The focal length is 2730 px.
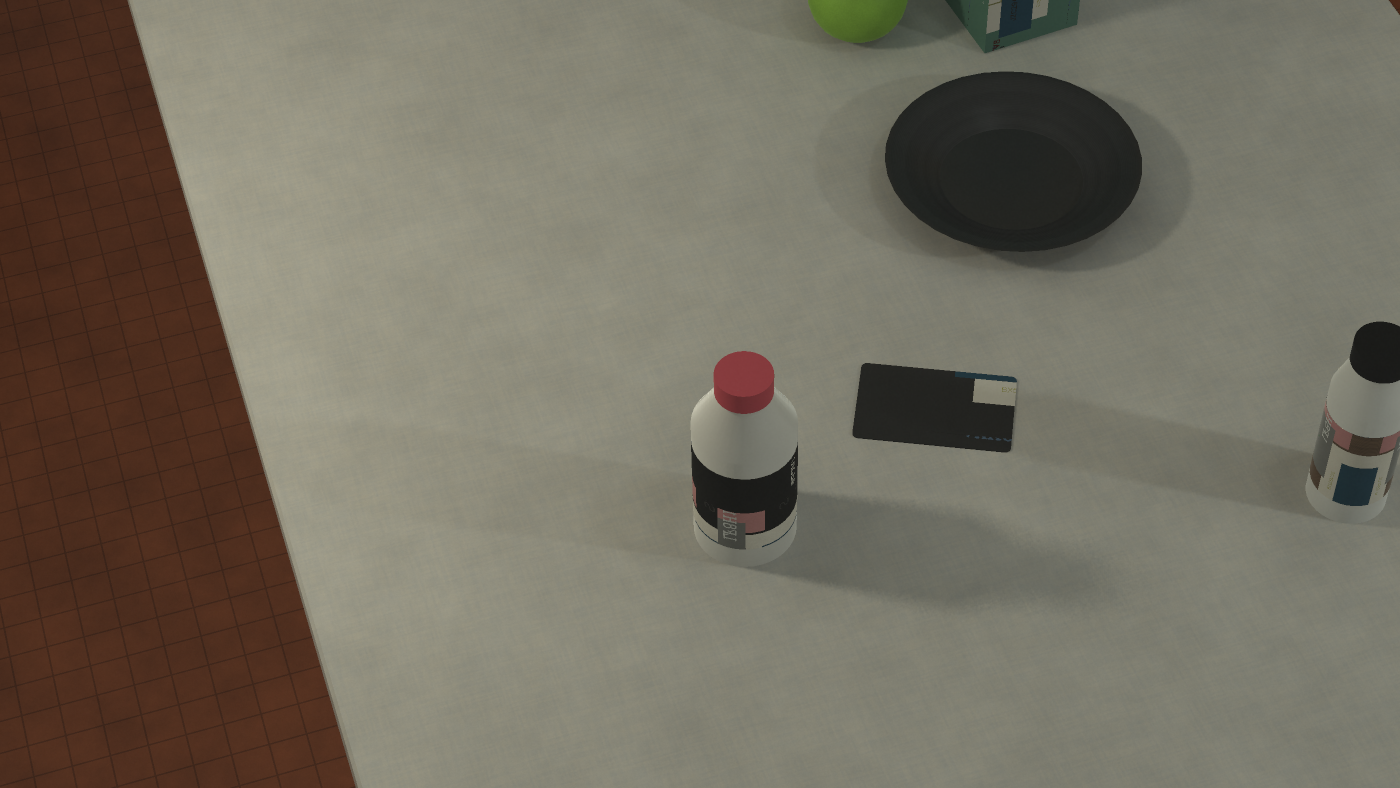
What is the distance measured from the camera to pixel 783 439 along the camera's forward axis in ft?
4.47

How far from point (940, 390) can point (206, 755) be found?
3.504ft

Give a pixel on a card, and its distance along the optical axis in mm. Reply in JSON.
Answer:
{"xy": [935, 407], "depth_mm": 1491}

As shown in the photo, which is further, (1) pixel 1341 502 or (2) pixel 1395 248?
(2) pixel 1395 248

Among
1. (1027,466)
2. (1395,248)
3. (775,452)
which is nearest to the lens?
(775,452)

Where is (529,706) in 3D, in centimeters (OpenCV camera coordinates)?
(-8.6, 15.7, 136.9)

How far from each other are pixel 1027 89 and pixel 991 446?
0.27 metres

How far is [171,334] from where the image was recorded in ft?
8.77

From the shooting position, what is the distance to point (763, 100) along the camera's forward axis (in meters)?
1.65

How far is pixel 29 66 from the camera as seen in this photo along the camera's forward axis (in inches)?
115.34

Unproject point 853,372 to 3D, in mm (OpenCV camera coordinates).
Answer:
(85, -12, 1510)

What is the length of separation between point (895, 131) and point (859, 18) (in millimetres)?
87

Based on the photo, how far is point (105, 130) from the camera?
2.86 meters

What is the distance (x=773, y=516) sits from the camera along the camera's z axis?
1.40 metres

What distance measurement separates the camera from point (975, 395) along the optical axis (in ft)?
4.91

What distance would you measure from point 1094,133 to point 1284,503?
0.919 feet

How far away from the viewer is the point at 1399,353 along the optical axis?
135.4 cm
